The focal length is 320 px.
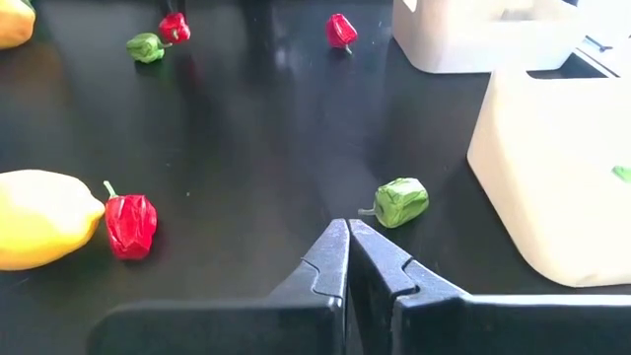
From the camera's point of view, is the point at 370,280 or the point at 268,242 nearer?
the point at 370,280

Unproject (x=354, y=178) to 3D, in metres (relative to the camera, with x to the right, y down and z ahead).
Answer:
(0.024, 0.000, 0.234)

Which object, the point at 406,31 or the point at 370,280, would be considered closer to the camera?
the point at 370,280

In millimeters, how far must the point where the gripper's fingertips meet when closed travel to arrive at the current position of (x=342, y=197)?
113

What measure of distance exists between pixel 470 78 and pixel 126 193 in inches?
13.30

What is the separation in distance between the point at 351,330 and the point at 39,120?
30.1cm

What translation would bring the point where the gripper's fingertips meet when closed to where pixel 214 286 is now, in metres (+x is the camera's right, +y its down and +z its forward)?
(-0.069, 0.041, 0.066)

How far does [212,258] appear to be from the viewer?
186 mm

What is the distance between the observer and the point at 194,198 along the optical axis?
216 mm

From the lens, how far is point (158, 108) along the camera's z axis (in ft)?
0.931

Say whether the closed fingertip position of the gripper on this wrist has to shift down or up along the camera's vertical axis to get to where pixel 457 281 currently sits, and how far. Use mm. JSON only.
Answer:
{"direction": "down", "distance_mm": 40}

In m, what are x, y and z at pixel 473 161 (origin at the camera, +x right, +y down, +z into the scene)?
(0.114, -0.013, 0.239)

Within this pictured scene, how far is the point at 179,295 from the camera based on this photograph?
0.171 metres

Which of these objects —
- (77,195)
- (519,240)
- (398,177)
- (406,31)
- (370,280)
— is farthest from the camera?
(406,31)

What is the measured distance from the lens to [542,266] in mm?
181

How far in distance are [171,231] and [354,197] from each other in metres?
0.120

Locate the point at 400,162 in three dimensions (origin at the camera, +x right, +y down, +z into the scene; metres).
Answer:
(0.061, -0.013, 0.248)

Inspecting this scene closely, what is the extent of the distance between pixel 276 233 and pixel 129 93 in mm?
215

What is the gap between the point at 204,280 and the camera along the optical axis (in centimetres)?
17.7

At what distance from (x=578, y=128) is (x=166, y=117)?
0.343 meters

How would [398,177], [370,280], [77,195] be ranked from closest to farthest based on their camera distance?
[370,280], [77,195], [398,177]

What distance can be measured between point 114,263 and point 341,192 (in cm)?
14.5

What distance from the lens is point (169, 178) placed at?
0.227 m

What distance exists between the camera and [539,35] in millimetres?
317

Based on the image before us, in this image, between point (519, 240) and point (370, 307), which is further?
point (519, 240)

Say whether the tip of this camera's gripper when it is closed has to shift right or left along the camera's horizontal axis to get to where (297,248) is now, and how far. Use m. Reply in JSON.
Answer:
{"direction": "left", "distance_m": 0.025}

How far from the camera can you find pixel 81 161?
236 mm
